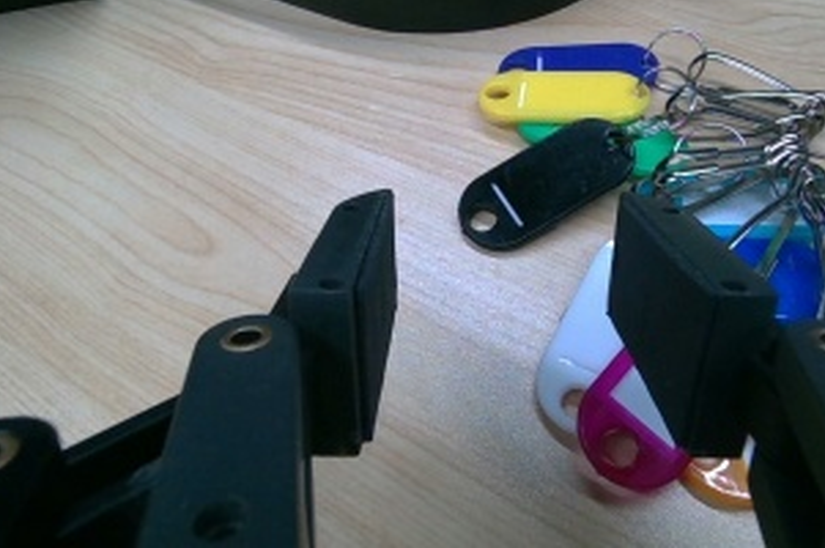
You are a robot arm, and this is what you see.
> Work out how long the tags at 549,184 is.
4.7 centimeters
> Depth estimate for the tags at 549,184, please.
14.7 centimeters
